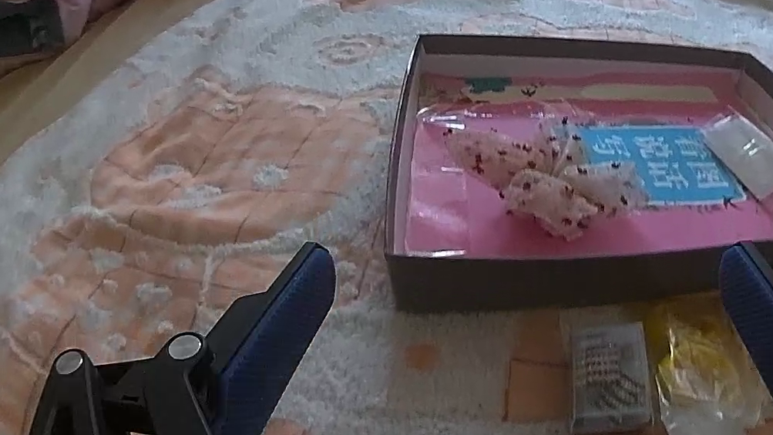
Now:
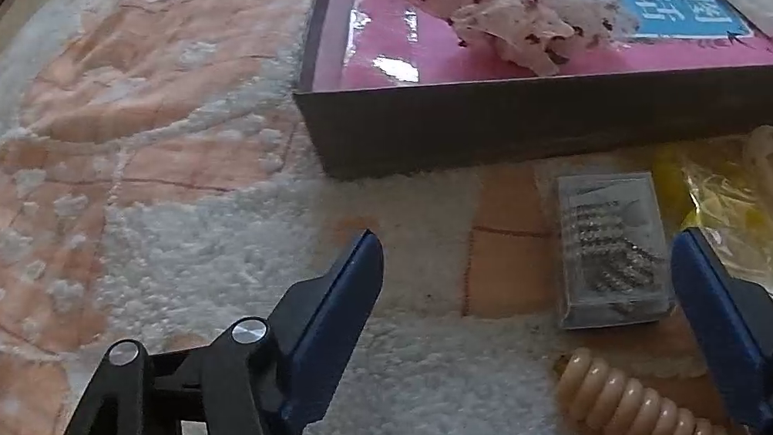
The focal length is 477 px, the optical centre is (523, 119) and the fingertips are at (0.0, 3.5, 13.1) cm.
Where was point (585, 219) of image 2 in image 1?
[592, 357]
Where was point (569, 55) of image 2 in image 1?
[591, 223]
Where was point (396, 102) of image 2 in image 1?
[463, 268]
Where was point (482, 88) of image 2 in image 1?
[527, 262]
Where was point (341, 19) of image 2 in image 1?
[405, 175]
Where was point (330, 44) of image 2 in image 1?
[401, 203]
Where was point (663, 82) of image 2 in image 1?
[661, 260]
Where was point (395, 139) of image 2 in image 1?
[461, 294]
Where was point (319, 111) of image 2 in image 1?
[401, 268]
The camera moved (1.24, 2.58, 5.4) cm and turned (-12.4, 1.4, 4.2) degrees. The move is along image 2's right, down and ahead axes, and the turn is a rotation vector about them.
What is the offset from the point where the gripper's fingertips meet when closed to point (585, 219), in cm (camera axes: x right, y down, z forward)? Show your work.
Same point in image 1: (592, 357)
Lens distortion: too large to triangulate
Depth ≈ 12.9 cm
Right of the camera = (x - centre x) · depth / focal length = (585 - 523) · 12.9 / 477 = 1.7 cm
Down from the camera = (y - centre y) · depth / focal length = (219 - 119) · 12.9 / 477 = 2.7 cm
From the fingertips = (right, down, depth) - fingertips = (1.7, 2.7, 12.9) - (0.0, 3.5, 13.1) = (1.7, -0.8, -0.2) cm
Between the fingers? yes
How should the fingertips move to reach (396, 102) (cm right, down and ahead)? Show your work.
Same point in image 1: (463, 268)
Lens distortion: small
Without the rotation = (463, 268) rotated by (12.4, -1.4, -4.2) degrees = (461, 165)
Shift in x = 461 - 396 = 65 px
Pixels from centre = 461 - 523 = -62 px
Depth = (focal length · move right - pixels from centre · move ahead) / shift = (477 · 1.24 - (-62) · 5.4) / 65 = (591.48 - (-334.8)) / 65 = 926.28 / 65 = 14.3 cm
Right of the camera = (x - centre x) · depth / focal length = (396 - 523) · 14.3 / 477 = -3.8 cm
Down from the camera = (y - centre y) · depth / focal length = (102 - 119) · 14.3 / 477 = -0.5 cm
From the fingertips = (right, down, depth) - fingertips = (-3.8, -0.5, 14.3) - (0.0, 3.5, 13.1) = (-3.8, -4.0, 1.2) cm
Between the fingers? no
